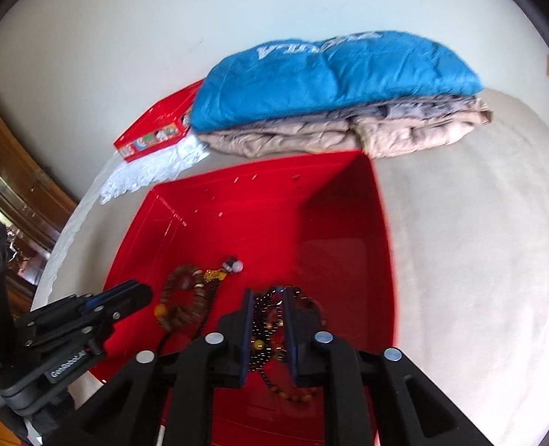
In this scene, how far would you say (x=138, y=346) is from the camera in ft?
0.644

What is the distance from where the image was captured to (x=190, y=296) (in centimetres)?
21.8

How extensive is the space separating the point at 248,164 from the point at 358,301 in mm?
158

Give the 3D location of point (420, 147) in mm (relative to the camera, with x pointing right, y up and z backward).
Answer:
(183, 97, -231)

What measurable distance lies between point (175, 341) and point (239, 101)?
1.061 ft

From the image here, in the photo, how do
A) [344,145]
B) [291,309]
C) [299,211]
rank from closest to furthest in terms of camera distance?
[291,309]
[299,211]
[344,145]

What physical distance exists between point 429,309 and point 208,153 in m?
0.395

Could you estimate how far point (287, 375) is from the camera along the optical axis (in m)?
0.148

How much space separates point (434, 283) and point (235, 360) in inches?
6.82

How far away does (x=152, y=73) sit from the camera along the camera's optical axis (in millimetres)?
502

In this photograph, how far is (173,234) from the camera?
0.282 m

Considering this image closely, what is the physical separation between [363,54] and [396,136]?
12.4cm

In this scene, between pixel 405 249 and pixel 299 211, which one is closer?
pixel 405 249

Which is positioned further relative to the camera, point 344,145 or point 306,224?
point 344,145

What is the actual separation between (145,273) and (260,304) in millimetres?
148

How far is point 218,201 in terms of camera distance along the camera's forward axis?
0.865 ft

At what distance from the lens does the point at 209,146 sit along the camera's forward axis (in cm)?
38.9

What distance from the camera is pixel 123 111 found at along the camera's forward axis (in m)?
0.615

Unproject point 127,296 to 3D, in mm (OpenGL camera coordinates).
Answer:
(-105, -51, -132)

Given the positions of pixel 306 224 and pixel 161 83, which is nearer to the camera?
pixel 306 224

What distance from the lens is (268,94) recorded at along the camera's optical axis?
11.12 inches

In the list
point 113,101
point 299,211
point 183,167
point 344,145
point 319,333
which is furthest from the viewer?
point 113,101

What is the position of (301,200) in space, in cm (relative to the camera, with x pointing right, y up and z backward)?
(2.9, 2.4, -24.0)
